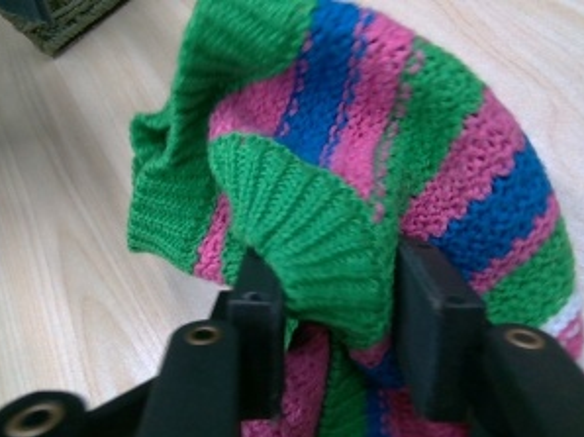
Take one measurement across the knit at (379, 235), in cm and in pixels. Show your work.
Physical size ≈ 12.1 cm
Edge pixels: (130, 235), (567, 235)
Size in pixels = 567 - 130 = 437 px
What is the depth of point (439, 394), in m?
0.074
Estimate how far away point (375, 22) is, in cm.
8.8
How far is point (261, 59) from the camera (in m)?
0.093
